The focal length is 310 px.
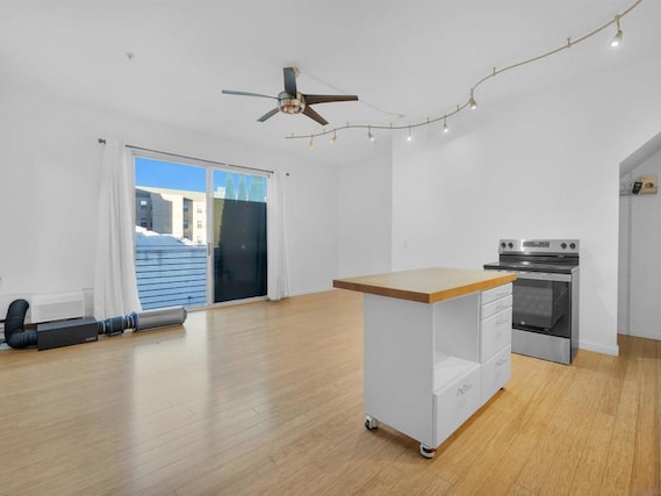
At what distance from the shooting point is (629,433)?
1.87 m

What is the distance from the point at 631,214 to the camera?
11.9 ft

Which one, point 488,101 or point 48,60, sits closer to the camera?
point 48,60

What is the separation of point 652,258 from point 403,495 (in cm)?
397

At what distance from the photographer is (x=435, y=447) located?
1578 mm

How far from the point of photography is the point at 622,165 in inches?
126

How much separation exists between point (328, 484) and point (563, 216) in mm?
3518

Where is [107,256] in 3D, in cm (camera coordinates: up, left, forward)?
(-11, 291, 387)

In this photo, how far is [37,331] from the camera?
307cm

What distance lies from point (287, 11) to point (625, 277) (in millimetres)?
4475

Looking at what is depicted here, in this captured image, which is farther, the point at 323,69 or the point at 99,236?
the point at 99,236

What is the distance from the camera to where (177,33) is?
251 cm

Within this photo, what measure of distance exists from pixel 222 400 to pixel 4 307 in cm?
315

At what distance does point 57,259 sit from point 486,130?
561 centimetres

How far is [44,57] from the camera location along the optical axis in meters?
2.79

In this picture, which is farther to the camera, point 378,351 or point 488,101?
point 488,101

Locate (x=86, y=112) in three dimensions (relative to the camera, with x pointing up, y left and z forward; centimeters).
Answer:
(176, 317, 385)

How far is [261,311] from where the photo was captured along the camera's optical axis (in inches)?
192

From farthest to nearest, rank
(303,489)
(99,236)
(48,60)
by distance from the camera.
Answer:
(99,236), (48,60), (303,489)

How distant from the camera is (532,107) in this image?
11.8 feet

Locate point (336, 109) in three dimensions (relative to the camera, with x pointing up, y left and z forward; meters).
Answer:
(1.82, -0.07, 4.06)

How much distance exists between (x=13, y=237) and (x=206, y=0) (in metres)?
3.49

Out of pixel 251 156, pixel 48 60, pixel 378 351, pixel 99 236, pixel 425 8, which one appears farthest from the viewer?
pixel 251 156
